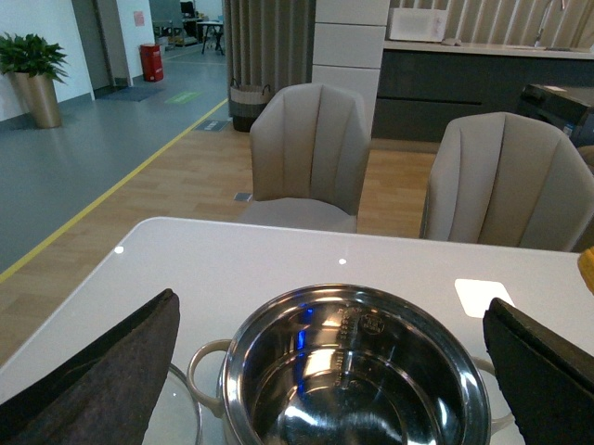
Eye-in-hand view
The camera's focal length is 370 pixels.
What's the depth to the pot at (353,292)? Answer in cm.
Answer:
42.8cm.
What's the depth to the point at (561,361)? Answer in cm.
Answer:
7.5cm.
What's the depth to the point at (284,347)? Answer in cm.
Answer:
41.4cm.
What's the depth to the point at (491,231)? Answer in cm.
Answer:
121.2cm.
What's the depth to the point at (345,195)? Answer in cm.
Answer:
147.7cm.
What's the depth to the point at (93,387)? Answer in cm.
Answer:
6.5cm.
